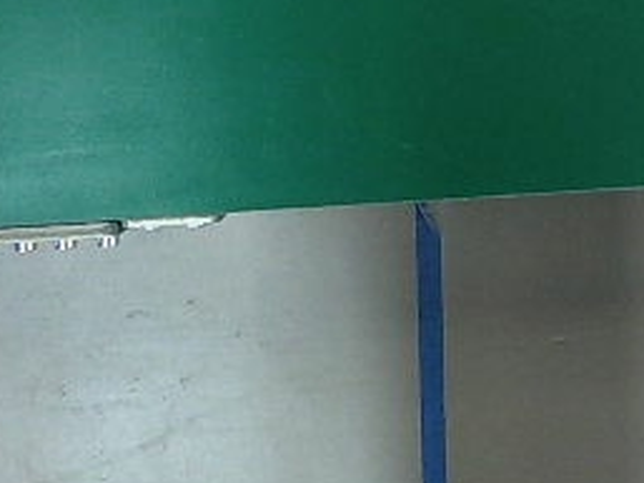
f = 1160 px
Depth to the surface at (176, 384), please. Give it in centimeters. 47.5 centimeters
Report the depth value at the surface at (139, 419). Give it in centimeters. 47.7 centimeters
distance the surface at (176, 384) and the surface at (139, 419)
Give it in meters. 0.022 meters
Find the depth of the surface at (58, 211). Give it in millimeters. 394 millimeters
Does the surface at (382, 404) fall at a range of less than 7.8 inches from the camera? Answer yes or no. no
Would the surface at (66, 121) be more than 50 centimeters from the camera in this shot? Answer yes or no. no
